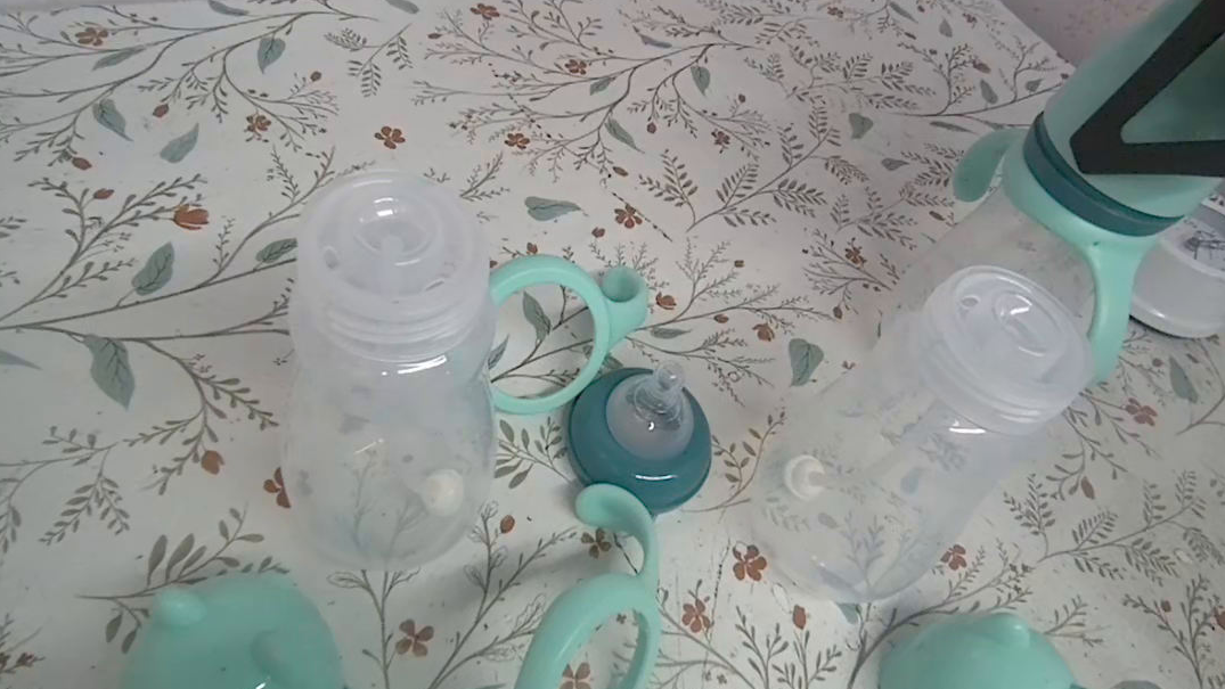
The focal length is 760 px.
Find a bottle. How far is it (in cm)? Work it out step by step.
Pixel: (884, 465)
Opposite edges: (785, 572), (1050, 294)
Size in the image = sqrt((1050 - 785)^2 + (572 - 294)^2) = 384 px
Real size ≈ 13.9 cm
Distance = focal length * real size / size in the image = 760 * 13.9 / 384 = 27.5 cm
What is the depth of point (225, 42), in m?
0.438
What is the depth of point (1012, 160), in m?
0.342
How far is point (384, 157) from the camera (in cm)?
41.6
